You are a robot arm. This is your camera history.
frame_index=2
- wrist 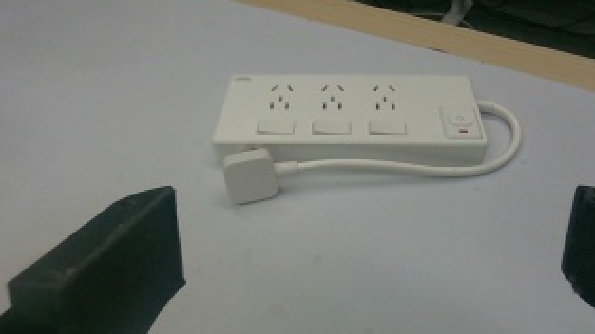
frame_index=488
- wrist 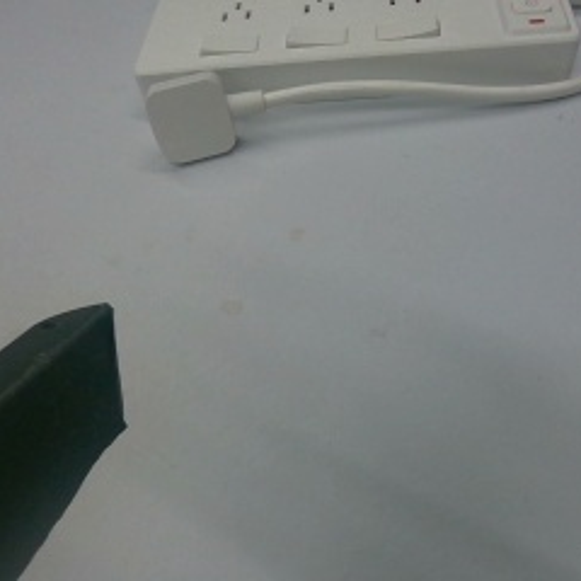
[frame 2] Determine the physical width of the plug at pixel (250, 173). 3.5cm
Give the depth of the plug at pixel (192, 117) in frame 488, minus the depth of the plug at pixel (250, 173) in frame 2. -5.7cm
